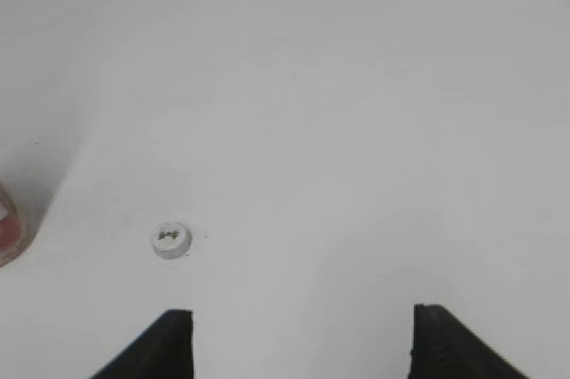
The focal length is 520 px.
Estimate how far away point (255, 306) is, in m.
0.373
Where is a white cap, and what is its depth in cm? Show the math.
Location: (172, 239)
Edge pixels: (151, 240), (190, 240)
Size in pixels = 190 - 151 = 39 px
True size ≈ 3.0 cm
Depth = focal length · true size / size in pixels = 520 · 3.0 / 39 = 40.0 cm
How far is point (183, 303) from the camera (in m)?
0.375
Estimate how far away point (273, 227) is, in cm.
41.3
